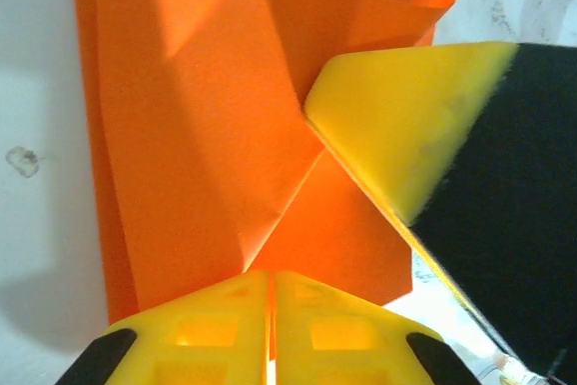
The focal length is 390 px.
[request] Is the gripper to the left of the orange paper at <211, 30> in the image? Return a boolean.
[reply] False
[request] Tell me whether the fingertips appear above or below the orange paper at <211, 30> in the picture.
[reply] In the picture, the fingertips are below the orange paper at <211, 30>.
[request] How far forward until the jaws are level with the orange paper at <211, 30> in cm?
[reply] About 0.8 cm.
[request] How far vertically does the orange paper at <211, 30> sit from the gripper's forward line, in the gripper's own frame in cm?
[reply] Looks like 5.9 cm up.
